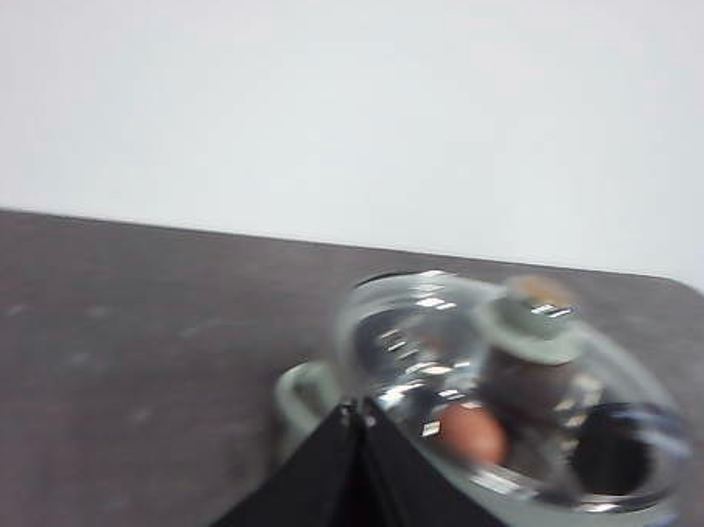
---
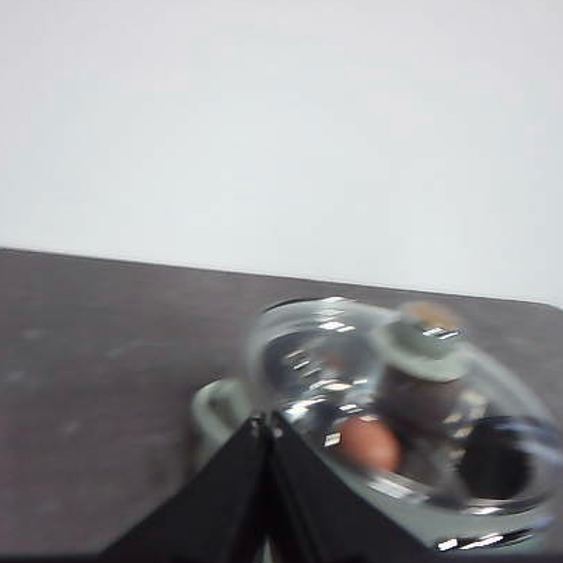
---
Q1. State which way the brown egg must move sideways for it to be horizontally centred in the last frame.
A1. left

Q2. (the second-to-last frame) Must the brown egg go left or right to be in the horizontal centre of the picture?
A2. left

